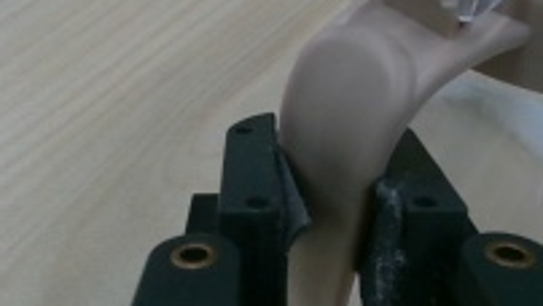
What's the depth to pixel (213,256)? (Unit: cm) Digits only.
7.0
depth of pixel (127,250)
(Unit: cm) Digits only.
16.3
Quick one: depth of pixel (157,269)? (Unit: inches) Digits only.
2.7
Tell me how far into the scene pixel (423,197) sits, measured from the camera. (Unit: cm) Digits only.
7.8
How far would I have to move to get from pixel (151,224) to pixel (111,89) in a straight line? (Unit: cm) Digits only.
5.5
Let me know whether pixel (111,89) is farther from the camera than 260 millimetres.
nope
